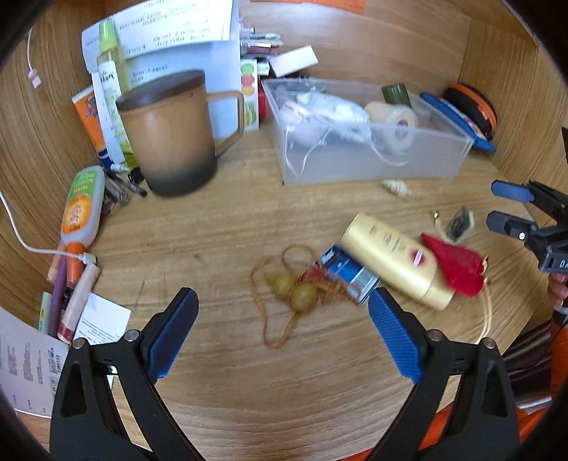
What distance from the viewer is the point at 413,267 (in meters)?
0.137

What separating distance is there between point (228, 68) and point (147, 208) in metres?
0.193

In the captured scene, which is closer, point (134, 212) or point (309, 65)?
point (134, 212)

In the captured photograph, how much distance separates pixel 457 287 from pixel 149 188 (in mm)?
308

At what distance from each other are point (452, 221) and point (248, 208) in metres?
0.215

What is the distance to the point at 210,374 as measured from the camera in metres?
0.113

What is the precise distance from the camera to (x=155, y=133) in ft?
0.475

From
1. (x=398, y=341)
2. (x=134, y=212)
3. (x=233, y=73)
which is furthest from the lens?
(x=233, y=73)

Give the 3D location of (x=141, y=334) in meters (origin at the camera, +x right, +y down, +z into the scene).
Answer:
(-0.055, 0.040, 0.063)

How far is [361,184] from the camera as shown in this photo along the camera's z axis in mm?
229

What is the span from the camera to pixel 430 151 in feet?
0.664

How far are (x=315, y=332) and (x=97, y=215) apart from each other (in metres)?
0.237

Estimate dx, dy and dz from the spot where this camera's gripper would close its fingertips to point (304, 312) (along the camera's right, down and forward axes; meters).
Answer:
(0.014, 0.022, 0.012)

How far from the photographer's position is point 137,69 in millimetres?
171

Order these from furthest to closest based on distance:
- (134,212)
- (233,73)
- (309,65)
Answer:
(309,65) > (233,73) > (134,212)

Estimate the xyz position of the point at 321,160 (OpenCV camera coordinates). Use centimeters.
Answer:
(3.4, -6.5, 19.7)

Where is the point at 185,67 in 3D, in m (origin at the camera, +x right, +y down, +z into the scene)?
(-0.123, -0.200, 0.194)

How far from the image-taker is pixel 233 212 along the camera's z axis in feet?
0.646

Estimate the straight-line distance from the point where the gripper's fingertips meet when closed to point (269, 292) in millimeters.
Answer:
26

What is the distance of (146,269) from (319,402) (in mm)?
166

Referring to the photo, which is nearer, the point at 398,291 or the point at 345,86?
the point at 398,291

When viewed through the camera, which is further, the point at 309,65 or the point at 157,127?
the point at 309,65

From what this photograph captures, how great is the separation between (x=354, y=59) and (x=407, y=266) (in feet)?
1.334

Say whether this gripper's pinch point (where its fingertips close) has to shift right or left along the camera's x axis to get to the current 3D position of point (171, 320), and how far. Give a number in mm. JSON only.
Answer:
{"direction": "left", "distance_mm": 47}

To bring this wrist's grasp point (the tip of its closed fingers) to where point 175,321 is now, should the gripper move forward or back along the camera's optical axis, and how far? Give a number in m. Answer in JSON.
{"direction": "back", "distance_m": 0.052}

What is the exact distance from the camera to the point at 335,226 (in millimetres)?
191

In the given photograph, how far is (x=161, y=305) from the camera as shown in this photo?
0.457ft
